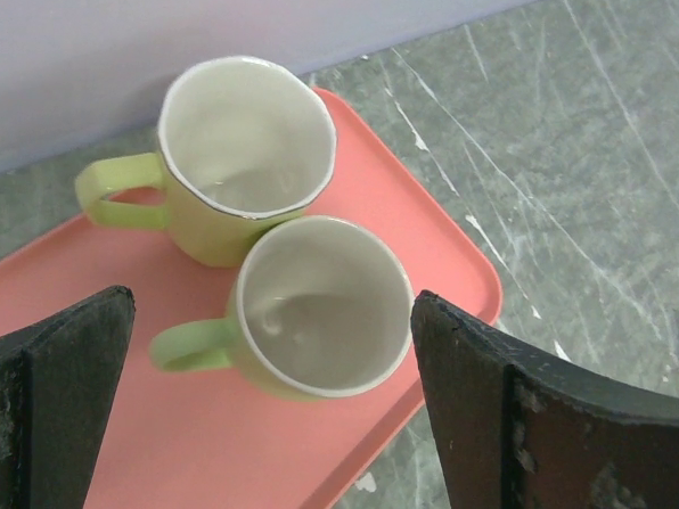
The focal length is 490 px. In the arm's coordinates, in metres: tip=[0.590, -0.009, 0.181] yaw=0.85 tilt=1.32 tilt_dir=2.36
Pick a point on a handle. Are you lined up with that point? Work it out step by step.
Handle: at (188, 349)
Going straight down, the gripper lands at: (241, 338)
Error right in the picture ≈ -0.020 m
Error up in the picture ≈ -0.003 m
Picture right, in the arm's axes = (cos(yaw), sin(yaw)) = (cos(0.85), sin(0.85)) = (0.660, 0.751)
Picture up, in the arm's axes = (-sin(yaw), cos(yaw)) = (-0.751, 0.660)
Move = error right × picture right + error up × picture up = -0.020 × (0.660, 0.751) + (-0.003) × (-0.751, 0.660) = (-0.011, -0.017) m
New position = tip + move = (0.590, -0.009) + (-0.011, -0.017) = (0.579, -0.026) m
Distance to move = √((-0.011)² + (-0.017)²) = 0.02025 m
Lined up (within 0.02 m)? 0.02025 ≥ 0.02, so no
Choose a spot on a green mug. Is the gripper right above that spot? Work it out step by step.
Green mug: at (214, 144)
Going straight down, the gripper lands at: (241, 338)
Error right in the picture ≈ -0.016 m
Error up in the picture ≈ 0.114 m
Picture right, in the arm's axes = (cos(yaw), sin(yaw)) = (cos(0.85), sin(0.85)) = (0.660, 0.751)
Picture up, in the arm's axes = (-sin(yaw), cos(yaw)) = (-0.751, 0.660)
Move = error right × picture right + error up × picture up = -0.016 × (0.660, 0.751) + 0.114 × (-0.751, 0.660) = (-0.096, 0.063) m
New position = tip + move = (0.590, -0.009) + (-0.096, 0.063) = (0.494, 0.054) m
Distance to move = √((-0.096)² + 0.063²) = 0.115 m
Lined up (within 0.02 m)? 0.115 ≥ 0.02, so no
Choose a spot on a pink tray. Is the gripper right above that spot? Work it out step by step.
Pink tray: at (211, 445)
Going straight down, the gripper lands at: (241, 338)
Error right in the picture ≈ 0.000 m
Error up in the picture ≈ -0.038 m
Picture right, in the arm's axes = (cos(yaw), sin(yaw)) = (cos(0.85), sin(0.85)) = (0.660, 0.751)
Picture up, in the arm's axes = (-sin(yaw), cos(yaw)) = (-0.751, 0.660)
Move = error right × picture right + error up × picture up = 0.000 × (0.660, 0.751) + (-0.038) × (-0.751, 0.660) = (0.029, -0.025) m
New position = tip + move = (0.590, -0.009) + (0.029, -0.025) = (0.619, -0.034) m
Distance to move = √(0.029² + (-0.025)²) = 0.038 m
Lined up (within 0.02 m)? 0.038 ≥ 0.02, so no
